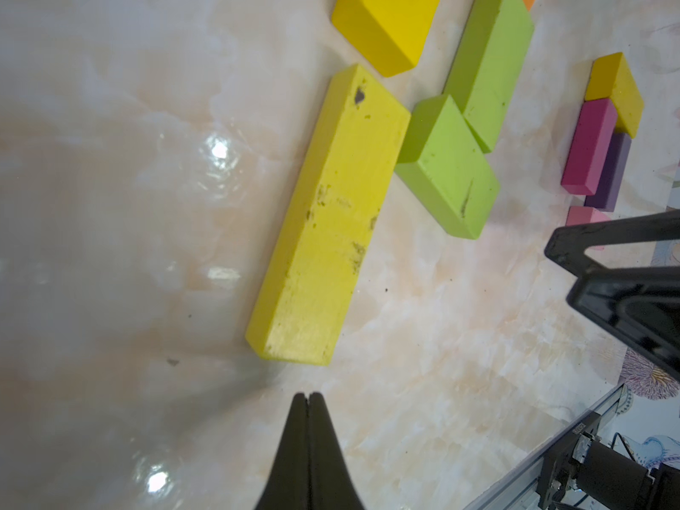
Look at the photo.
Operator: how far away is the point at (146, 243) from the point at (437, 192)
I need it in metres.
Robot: 0.106 metres.
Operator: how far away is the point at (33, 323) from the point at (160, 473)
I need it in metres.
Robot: 0.057 metres.
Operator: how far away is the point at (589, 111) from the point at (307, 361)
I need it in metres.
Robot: 0.273 metres.
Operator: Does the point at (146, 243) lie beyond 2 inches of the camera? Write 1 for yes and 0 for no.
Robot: 1
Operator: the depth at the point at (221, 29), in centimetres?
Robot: 7.2 centimetres.
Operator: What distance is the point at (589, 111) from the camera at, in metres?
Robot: 0.231 metres.
